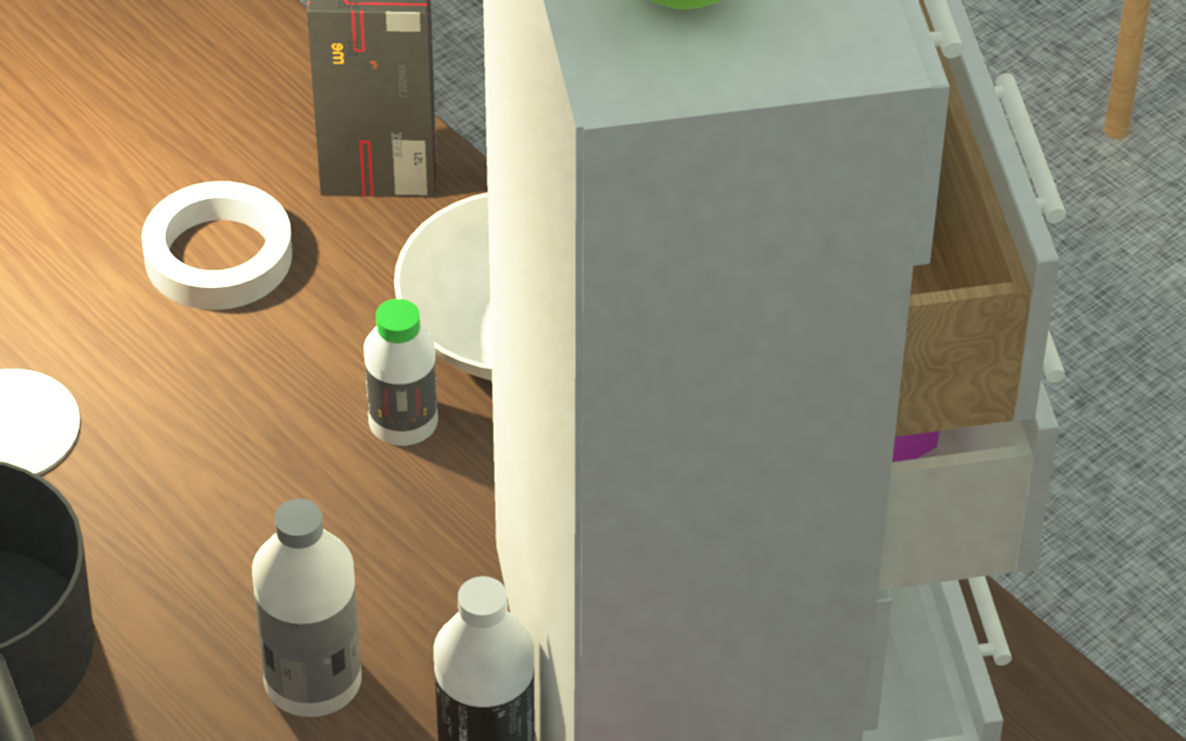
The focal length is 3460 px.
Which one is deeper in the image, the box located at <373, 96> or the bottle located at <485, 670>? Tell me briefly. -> The box is further away.
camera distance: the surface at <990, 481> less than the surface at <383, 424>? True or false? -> True
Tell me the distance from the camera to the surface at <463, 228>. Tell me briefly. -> I'd estimate 2.53 meters.
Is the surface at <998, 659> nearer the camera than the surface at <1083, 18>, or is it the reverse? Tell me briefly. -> The surface at <998, 659>, it seems.
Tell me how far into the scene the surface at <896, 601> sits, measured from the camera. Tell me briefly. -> I'd say 2.29 meters.
